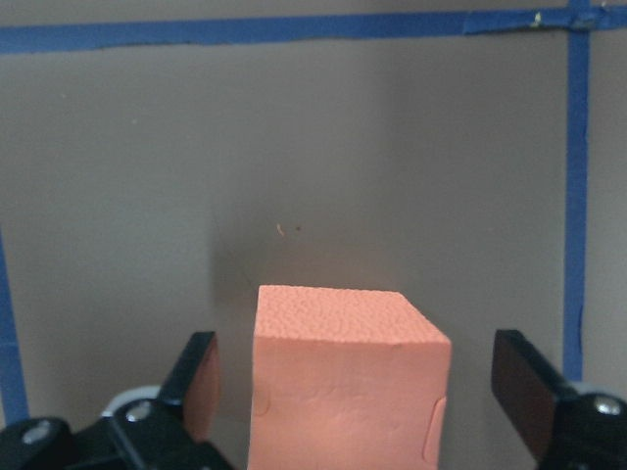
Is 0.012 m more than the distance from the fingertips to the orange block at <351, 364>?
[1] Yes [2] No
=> 2
